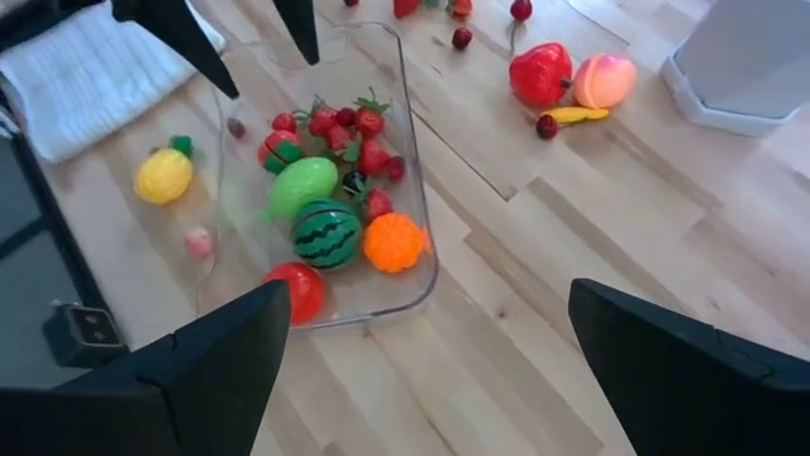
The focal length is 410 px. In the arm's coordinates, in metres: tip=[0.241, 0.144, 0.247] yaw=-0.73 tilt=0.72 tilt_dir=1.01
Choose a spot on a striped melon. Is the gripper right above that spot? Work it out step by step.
Striped melon: pixel (327, 227)
Going straight down, the gripper lands at: (460, 350)
Error right in the picture ~ -0.104 m
Error up in the picture ~ 0.095 m
Picture right, in the arm's axes = (cos(yaw), sin(yaw)) = (cos(-0.73), sin(-0.73)) = (0.745, -0.667)
Picture up, in the arm's axes = (-sin(yaw), cos(yaw)) = (0.667, 0.745)
Move = error right * picture right + error up * picture up = -0.104 * (0.745, -0.667) + 0.095 * (0.667, 0.745) = (-0.014, 0.140) m
New position = tip + move = (0.241, 0.144) + (-0.014, 0.140) = (0.227, 0.284) m
Length of the move = sqrt((-0.014)**2 + 0.140**2) = 0.141 m
Lined up (within 0.02 m)? 0.141 >= 0.02, so no
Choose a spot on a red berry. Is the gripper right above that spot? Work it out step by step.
Red berry: pixel (462, 36)
Going straight down, the gripper lands at: (460, 350)
Error right in the picture ~ 0.018 m
Error up in the picture ~ 0.334 m
Picture right, in the arm's axes = (cos(yaw), sin(yaw)) = (cos(-0.73), sin(-0.73)) = (0.745, -0.667)
Picture up, in the arm's axes = (-sin(yaw), cos(yaw)) = (0.667, 0.745)
Move = error right * picture right + error up * picture up = 0.018 * (0.745, -0.667) + 0.334 * (0.667, 0.745) = (0.236, 0.237) m
New position = tip + move = (0.241, 0.144) + (0.236, 0.237) = (0.477, 0.381) m
Length of the move = sqrt(0.236**2 + 0.237**2) = 0.334 m
Lined up (within 0.02 m)? 0.334 >= 0.02, so no
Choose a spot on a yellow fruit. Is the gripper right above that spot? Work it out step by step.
Yellow fruit: pixel (167, 170)
Going straight down, the gripper lands at: (460, 350)
Error right in the picture ~ -0.279 m
Error up in the picture ~ 0.171 m
Picture right, in the arm's axes = (cos(yaw), sin(yaw)) = (cos(-0.73), sin(-0.73)) = (0.745, -0.667)
Picture up, in the arm's axes = (-sin(yaw), cos(yaw)) = (0.667, 0.745)
Move = error right * picture right + error up * picture up = -0.279 * (0.745, -0.667) + 0.171 * (0.667, 0.745) = (-0.094, 0.313) m
New position = tip + move = (0.241, 0.144) + (-0.094, 0.313) = (0.147, 0.457) m
Length of the move = sqrt((-0.094)**2 + 0.313**2) = 0.327 m
Lined up (within 0.02 m)? 0.327 >= 0.02, so no
